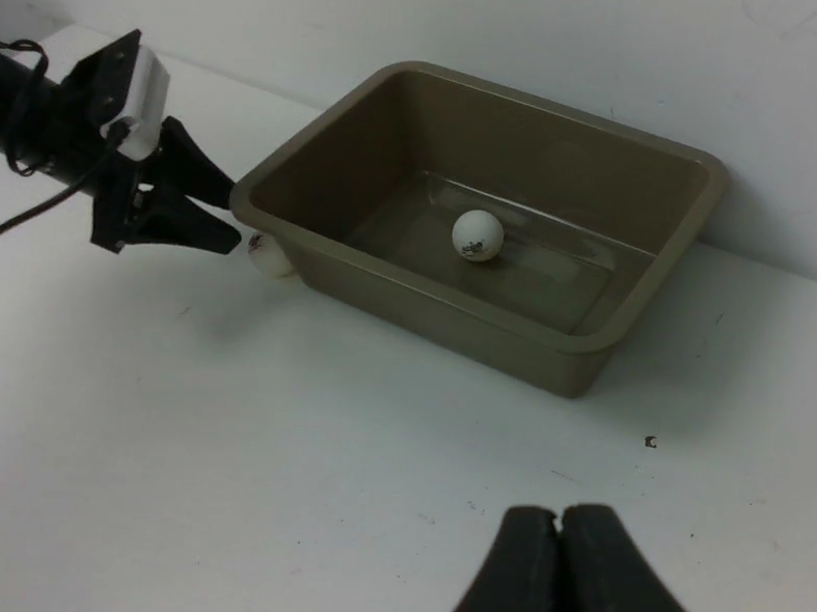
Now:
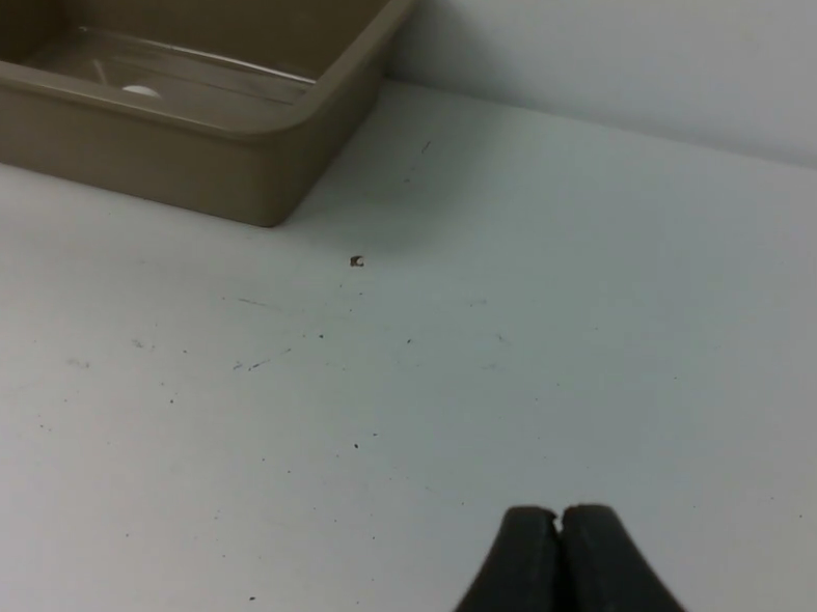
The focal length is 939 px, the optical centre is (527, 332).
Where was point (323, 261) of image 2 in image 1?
[621, 439]
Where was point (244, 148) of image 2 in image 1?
[569, 354]
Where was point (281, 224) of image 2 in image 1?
[584, 395]
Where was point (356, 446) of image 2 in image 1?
out of view
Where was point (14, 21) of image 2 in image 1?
[379, 177]
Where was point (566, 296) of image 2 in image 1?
out of view
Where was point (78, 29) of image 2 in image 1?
[425, 175]
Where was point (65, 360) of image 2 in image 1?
[414, 517]
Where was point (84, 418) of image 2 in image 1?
[428, 576]
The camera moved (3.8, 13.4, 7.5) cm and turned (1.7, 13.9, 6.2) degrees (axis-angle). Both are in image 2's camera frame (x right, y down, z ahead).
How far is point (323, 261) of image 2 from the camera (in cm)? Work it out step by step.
In image 1: (621, 439)
Lens distortion: small
Corrected for the turn = (621, 439) rotated by (-1.7, -13.9, -6.2) degrees = (405, 469)
Disparity in y = 469 - 261 = 208 px
Pixels from centre = 469 - 332 = 137 px
Depth = (focal length * move down - pixels from centre * move ahead) / disparity = (939 * 13.4 - 137 * 7.5) / 208 = (12582.6 - 1027.5) / 208 = 11555.1 / 208 = 55.6 cm
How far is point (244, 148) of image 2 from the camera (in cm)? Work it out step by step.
In image 1: (569, 354)
Lens distortion: small
Corrected for the turn = (569, 354) rotated by (-1.7, -13.9, -6.2) degrees = (343, 390)
Disparity in y = 390 - 148 = 242 px
Pixels from centre = 390 - 332 = 58 px
Depth = (focal length * move down - pixels from centre * move ahead) / disparity = (939 * 13.4 - 58 * 7.5) / 242 = (12582.6 - 435) / 242 = 12147.6 / 242 = 50.2 cm
